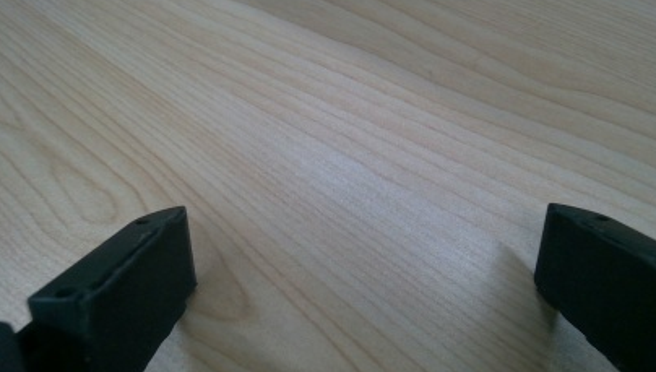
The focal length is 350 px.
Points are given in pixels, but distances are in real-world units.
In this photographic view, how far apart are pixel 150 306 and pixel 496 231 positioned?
96mm

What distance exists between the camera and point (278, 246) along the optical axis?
106 mm

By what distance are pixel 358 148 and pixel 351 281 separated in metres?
0.045

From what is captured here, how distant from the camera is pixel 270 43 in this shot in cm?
14.2

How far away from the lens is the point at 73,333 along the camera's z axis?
51 millimetres

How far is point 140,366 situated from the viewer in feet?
0.210

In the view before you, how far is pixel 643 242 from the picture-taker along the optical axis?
0.064 metres

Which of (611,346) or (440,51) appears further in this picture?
(440,51)

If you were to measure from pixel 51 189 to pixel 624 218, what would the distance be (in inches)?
7.22

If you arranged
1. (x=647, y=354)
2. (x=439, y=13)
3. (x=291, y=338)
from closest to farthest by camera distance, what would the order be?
(x=647, y=354), (x=291, y=338), (x=439, y=13)

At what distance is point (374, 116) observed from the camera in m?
0.127

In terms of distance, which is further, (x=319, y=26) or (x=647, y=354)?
(x=319, y=26)

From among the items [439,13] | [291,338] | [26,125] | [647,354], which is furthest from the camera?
[439,13]

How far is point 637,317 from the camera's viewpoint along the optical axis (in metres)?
0.061

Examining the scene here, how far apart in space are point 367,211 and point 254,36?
8.7cm

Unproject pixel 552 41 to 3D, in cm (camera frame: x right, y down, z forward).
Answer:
(9.2, -5.9, 14.3)

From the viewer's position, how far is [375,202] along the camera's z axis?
11.2 centimetres

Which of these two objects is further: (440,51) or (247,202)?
(440,51)

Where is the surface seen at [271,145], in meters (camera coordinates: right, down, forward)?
(-0.019, -0.014, 0.121)

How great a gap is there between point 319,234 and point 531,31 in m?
0.124

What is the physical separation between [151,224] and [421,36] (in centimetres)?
12.4

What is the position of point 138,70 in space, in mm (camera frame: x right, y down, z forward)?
(-72, -44, 135)

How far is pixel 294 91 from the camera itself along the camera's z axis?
13.1 cm
